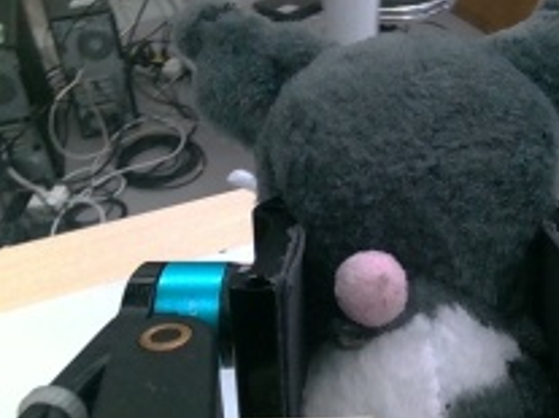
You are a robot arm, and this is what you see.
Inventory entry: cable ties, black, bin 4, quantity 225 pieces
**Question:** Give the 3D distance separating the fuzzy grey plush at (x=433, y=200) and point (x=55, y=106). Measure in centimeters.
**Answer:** approx 153.8 cm

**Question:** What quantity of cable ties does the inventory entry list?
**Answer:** The entry lists 225 pieces.

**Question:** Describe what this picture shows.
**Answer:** A fuzzy dark grey stuffed animal with a pink nose and a white patch sits close to the camera by a black gripper, with a table, computers and cables behind it.

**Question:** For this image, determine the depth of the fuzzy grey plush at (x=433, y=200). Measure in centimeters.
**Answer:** Estimated at 8.1 cm.

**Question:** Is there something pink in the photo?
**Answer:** Yes, there is.

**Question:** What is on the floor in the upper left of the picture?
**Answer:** There are computer towers and a tangle of cables on the floor.

